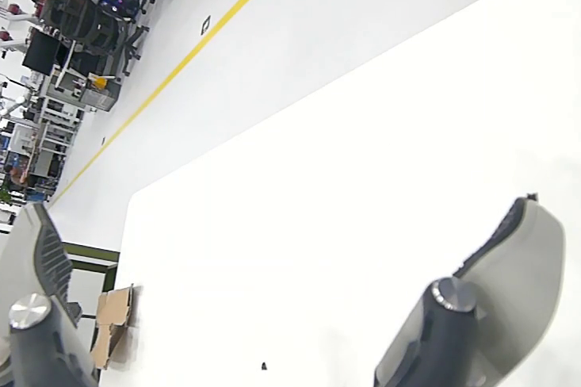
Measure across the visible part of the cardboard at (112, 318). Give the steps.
Physical span ≈ 14.8 cm
Edge pixels: (104, 368), (117, 289)
Span in pixels = √((117 − 104)² + (368 − 289)²) = 80 px
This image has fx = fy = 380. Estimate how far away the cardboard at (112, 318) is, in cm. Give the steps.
Distance from the camera = focal length × physical span ÷ span in pixels = 380 × 14.8 ÷ 80 = 70.3 cm
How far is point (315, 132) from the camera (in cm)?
40.4
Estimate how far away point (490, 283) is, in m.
0.075
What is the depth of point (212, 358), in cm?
45.5
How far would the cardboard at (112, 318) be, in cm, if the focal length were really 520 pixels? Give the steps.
Distance from the camera = focal length × physical span ÷ span in pixels = 520 × 14.8 ÷ 80 = 96.2 cm
